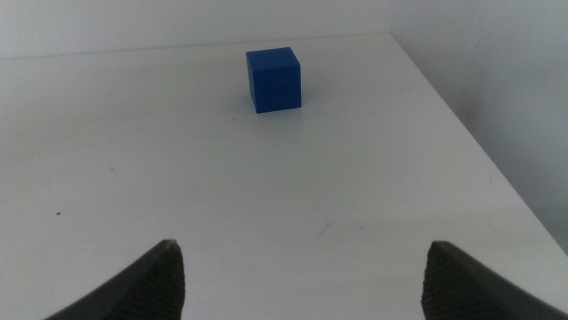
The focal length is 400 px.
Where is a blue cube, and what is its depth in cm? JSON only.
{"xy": [274, 79], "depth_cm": 42.5}
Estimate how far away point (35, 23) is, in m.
0.58
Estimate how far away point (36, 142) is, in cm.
41.8
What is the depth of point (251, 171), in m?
0.37
